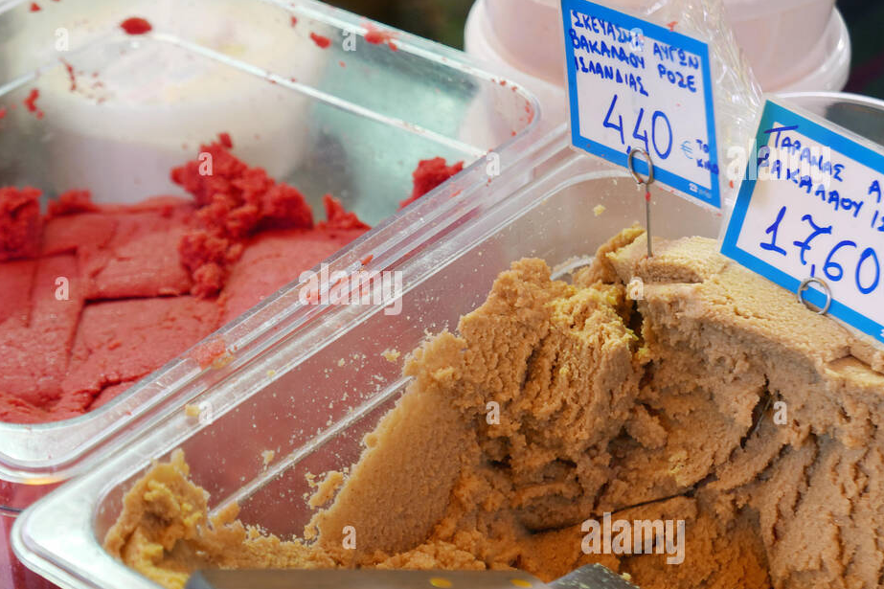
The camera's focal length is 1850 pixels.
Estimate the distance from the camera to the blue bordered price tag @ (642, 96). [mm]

673 millimetres

